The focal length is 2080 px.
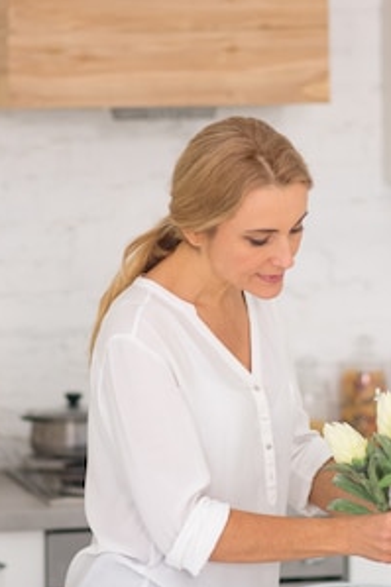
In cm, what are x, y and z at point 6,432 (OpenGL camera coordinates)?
(-43, -32, -478)

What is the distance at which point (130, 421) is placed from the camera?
2.74 meters

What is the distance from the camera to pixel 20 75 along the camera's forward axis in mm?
4324

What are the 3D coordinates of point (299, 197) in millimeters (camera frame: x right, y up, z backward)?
(145, 134, -2889)

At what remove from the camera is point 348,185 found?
4.91 meters

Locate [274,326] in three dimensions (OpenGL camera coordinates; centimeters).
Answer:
(12, -5, -306)

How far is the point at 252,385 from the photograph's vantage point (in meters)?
2.95

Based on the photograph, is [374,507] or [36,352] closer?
[374,507]

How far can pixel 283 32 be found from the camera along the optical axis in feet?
14.6

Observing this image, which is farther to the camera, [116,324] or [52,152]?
[52,152]

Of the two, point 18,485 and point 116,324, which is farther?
point 18,485

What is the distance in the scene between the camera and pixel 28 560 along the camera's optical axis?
4181mm

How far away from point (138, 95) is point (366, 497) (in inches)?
72.0

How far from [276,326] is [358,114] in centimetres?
192

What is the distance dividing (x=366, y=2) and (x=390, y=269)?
638 mm

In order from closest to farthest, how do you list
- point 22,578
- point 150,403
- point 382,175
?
point 150,403, point 22,578, point 382,175

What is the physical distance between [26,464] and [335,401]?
764 millimetres

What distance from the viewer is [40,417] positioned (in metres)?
4.51

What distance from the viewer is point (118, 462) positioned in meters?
2.80

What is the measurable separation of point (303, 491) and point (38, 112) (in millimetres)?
1873

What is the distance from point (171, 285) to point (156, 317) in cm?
9

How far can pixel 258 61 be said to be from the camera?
4429 millimetres

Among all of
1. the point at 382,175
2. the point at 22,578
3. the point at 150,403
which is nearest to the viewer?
the point at 150,403
